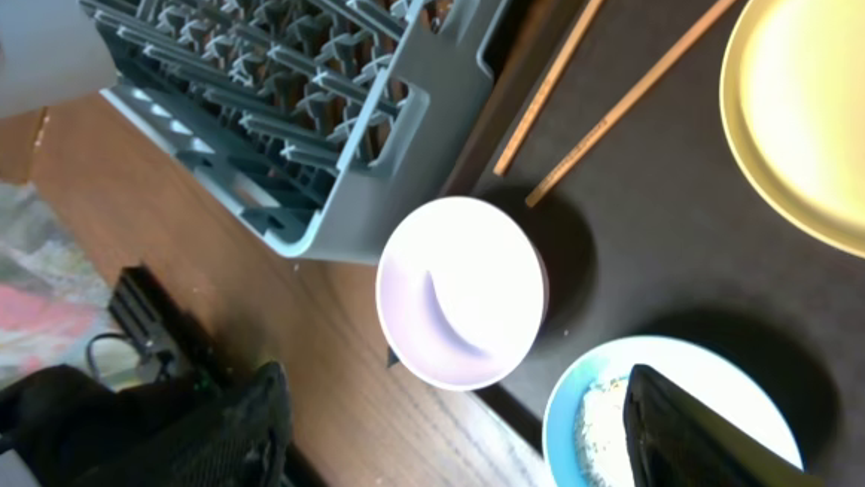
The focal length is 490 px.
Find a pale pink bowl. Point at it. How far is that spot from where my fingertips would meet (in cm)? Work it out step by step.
Where the fingertips would meet: pixel (450, 406), depth: about 9.5 cm
Pale pink bowl: pixel (460, 274), depth: about 35.2 cm
Ahead = object depth - fingertip depth = 35.2 - 9.5 = 25.7 cm
Right of the fingertips: about 0.7 cm
Down from the fingertips: about -0.1 cm
Straight-line distance = sqrt(ahead^2 + right^2 + down^2) = sqrt(25.7^2 + 0.7^2 + (-0.1)^2) = 25.7 cm
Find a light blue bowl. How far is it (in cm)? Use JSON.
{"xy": [709, 377], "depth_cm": 24.5}
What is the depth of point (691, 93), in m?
0.286
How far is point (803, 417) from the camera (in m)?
0.250
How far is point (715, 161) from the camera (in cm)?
27.8
